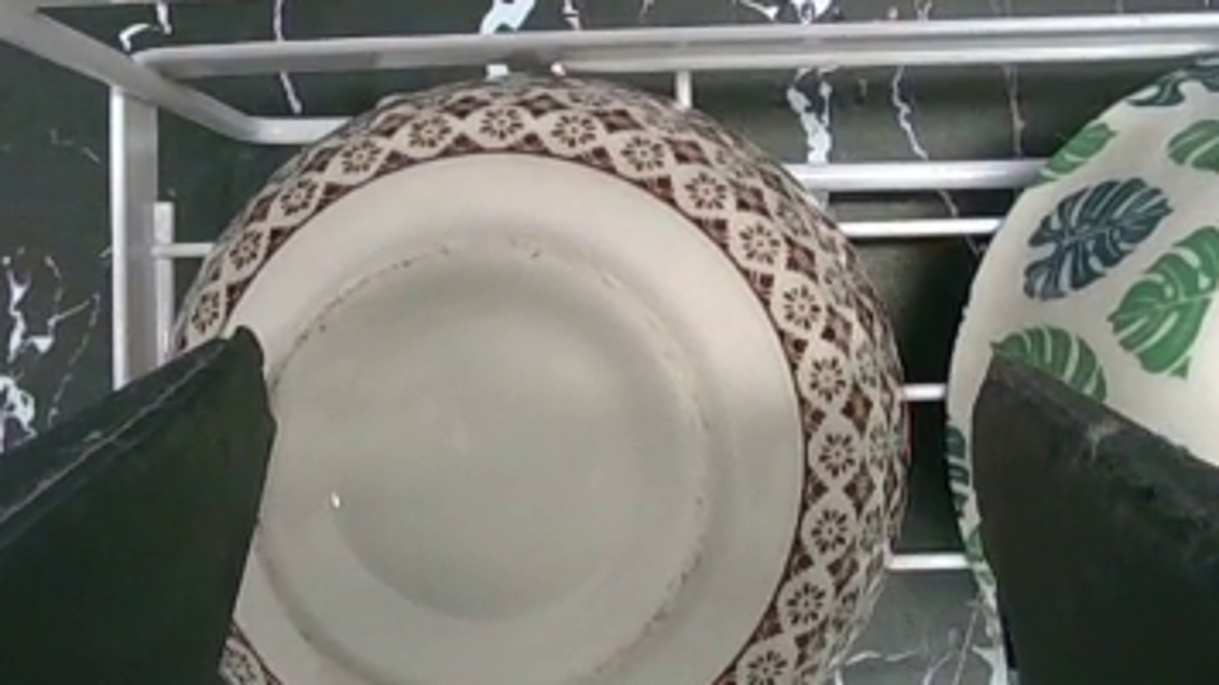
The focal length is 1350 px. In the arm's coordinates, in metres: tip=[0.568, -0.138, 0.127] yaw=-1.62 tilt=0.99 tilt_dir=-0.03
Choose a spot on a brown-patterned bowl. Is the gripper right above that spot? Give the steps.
Brown-patterned bowl: at (590, 477)
Where the gripper would land: (614, 381)
Offset right in the picture ≈ -0.002 m
Offset up in the picture ≈ -0.011 m
Picture right, in the arm's axes = (cos(yaw), sin(yaw)) = (cos(-1.62), sin(-1.62)) = (-0.049, -0.999)
Picture up, in the arm's axes = (-sin(yaw), cos(yaw)) = (0.999, -0.049)
Move = offset right * picture right + offset up * picture up = -0.002 * (-0.049, -0.999) + (-0.011) * (0.999, -0.049) = (-0.011, 0.003) m
Target = tip + move = (0.568, -0.138) + (-0.011, 0.003) = (0.557, -0.135) m
Length of the move = sqrt((-0.011)^2 + 0.003^2) = 0.011 m
Lined up (within 0.02 m)? 0.011 < 0.02, so yes
